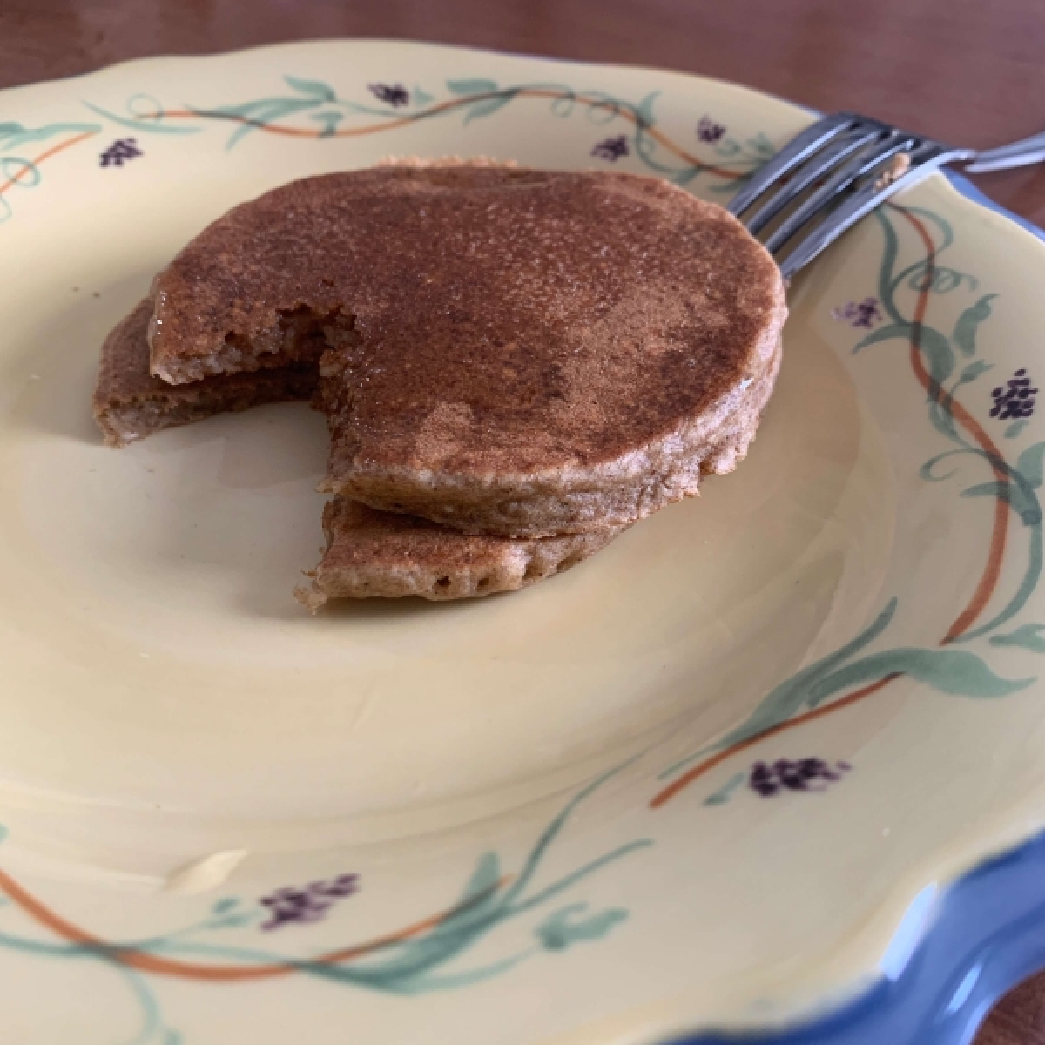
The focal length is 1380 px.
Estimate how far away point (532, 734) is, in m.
0.20
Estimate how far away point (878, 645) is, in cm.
19.5
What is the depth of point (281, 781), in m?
0.20
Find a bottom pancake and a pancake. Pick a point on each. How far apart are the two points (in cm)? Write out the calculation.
Bottom pancake: pixel (345, 521), depth ≈ 21.8 cm
Pancake: pixel (495, 338), depth ≈ 22.1 cm
Gap across the image ≈ 3.8 cm
Depth gap = 22.1 − 21.8 = 0.3 cm
Straight-line distance = √(gap across the image² + depth gap²) = √(3.8² + 0.3²) = 3.8 cm
